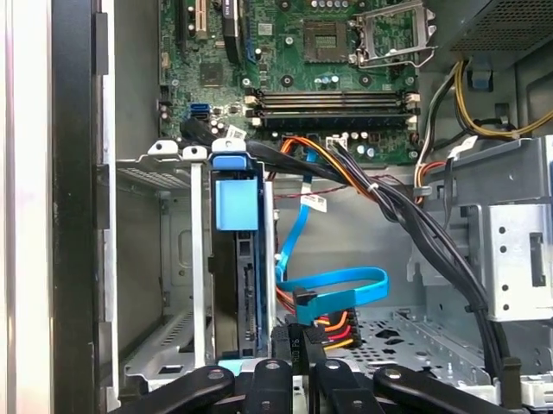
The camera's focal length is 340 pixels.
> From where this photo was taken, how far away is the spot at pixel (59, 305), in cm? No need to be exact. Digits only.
16
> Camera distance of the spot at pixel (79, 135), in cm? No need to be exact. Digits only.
16
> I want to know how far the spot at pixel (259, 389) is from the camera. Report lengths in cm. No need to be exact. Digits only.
10
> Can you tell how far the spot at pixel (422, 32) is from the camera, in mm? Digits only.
306
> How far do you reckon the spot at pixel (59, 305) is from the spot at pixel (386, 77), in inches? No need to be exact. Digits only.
13
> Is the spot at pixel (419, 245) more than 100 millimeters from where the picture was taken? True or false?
true
